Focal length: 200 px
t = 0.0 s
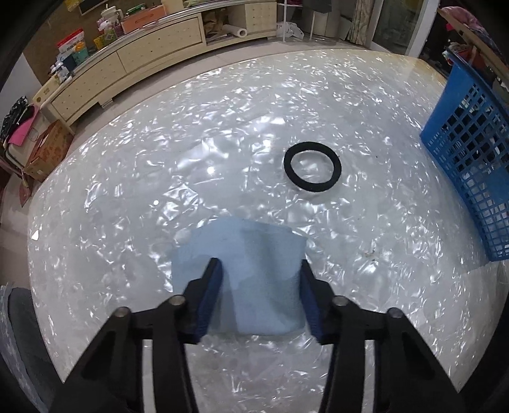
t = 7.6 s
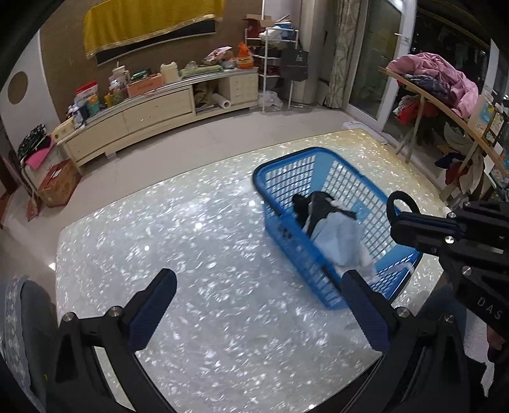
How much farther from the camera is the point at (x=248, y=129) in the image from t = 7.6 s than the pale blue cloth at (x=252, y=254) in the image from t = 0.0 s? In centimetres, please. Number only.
132.1

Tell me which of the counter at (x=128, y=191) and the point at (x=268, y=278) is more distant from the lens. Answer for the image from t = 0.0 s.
counter at (x=128, y=191)

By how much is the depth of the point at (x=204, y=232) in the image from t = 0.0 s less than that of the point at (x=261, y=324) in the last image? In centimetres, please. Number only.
14.3

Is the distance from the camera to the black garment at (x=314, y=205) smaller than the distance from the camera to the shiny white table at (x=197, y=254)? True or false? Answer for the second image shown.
True.

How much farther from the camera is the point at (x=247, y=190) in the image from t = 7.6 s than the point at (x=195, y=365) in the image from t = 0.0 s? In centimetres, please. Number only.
35.0

